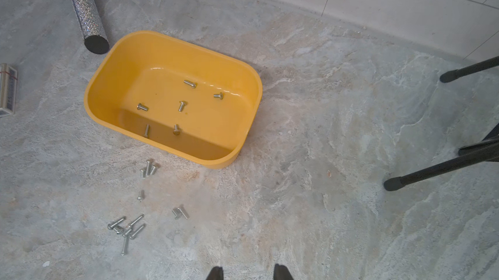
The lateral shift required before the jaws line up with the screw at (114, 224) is twenty-one centimetres to the left.
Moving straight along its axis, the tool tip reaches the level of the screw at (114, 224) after sixteen centimetres.
